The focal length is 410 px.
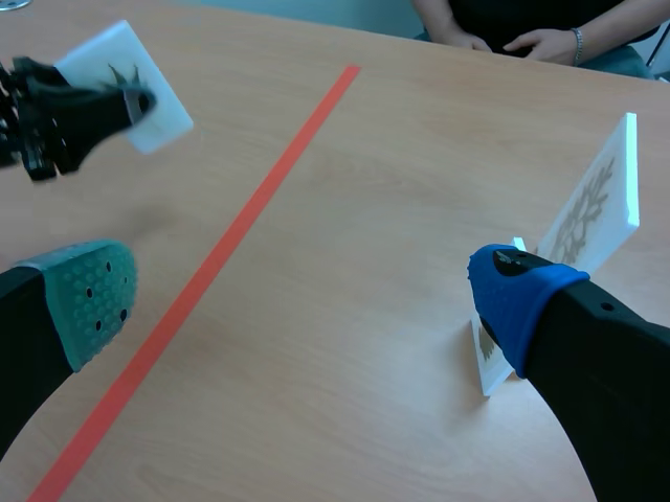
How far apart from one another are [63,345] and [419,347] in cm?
28.1

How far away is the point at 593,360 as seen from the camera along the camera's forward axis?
0.073 meters

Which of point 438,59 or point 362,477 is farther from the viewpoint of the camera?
point 438,59

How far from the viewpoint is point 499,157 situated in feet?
1.502

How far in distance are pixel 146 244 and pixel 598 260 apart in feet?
1.248

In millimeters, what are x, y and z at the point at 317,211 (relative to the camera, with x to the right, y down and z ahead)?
(-24, -38, 419)

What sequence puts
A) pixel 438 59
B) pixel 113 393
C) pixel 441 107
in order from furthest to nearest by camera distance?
pixel 438 59
pixel 441 107
pixel 113 393

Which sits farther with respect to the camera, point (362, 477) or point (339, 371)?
point (339, 371)

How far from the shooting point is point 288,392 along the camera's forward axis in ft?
1.042

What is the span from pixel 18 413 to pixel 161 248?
0.336 meters

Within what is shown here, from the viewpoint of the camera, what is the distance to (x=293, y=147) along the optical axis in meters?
0.474

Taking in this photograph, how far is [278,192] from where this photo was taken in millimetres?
436

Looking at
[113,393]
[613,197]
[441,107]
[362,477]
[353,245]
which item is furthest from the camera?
[441,107]

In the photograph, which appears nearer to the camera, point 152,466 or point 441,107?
point 152,466

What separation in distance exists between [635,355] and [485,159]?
0.425 meters

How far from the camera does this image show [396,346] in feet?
1.104

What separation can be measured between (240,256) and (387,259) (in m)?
0.140

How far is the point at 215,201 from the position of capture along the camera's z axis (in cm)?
43.1

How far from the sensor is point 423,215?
16.26 inches

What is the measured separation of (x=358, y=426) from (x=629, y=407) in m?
0.262

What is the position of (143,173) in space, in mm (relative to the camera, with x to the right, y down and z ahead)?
(-223, -86, 458)

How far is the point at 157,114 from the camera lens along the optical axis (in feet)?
1.085

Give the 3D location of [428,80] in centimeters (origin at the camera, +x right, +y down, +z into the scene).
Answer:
(11.6, -22.5, 54.3)
